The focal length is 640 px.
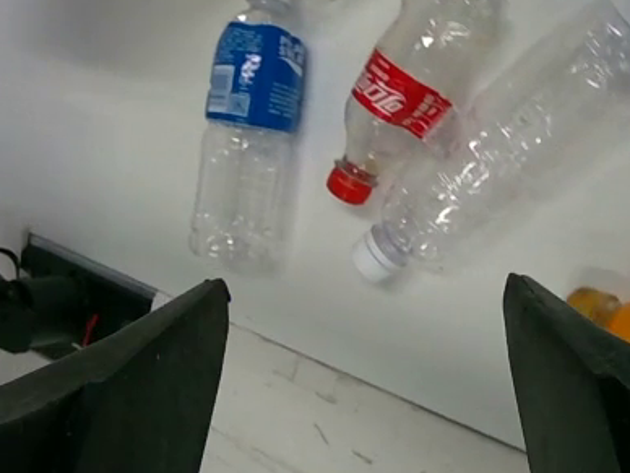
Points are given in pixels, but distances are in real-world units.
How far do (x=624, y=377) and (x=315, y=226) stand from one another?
402 millimetres

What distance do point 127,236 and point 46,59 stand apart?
221 mm

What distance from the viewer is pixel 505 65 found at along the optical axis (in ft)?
1.265

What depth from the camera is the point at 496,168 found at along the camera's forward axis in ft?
1.225

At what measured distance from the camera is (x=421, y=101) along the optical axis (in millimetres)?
372

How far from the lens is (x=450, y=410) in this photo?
41.9 centimetres

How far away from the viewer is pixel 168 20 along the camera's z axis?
570 millimetres

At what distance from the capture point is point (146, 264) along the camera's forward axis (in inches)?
23.54

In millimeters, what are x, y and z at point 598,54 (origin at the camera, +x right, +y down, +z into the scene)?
(145, -93, 312)

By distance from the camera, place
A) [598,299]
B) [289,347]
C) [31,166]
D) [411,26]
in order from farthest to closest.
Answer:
[31,166]
[289,347]
[411,26]
[598,299]

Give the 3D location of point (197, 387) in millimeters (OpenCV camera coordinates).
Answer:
(-22, 29, 129)

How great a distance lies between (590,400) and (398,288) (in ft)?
1.169

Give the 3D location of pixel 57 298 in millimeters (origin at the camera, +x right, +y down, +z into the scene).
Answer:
(-228, 54, 603)

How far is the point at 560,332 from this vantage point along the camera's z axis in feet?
0.336

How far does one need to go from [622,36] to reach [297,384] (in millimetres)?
331

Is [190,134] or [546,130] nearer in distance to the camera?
[546,130]

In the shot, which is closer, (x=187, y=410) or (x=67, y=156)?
(x=187, y=410)

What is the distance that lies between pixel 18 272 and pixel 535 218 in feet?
1.836

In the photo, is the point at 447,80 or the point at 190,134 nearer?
the point at 447,80

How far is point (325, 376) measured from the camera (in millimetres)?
480

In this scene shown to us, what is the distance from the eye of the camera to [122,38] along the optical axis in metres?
0.608

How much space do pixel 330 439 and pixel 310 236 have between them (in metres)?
0.150

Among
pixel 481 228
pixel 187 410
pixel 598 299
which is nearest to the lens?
pixel 187 410
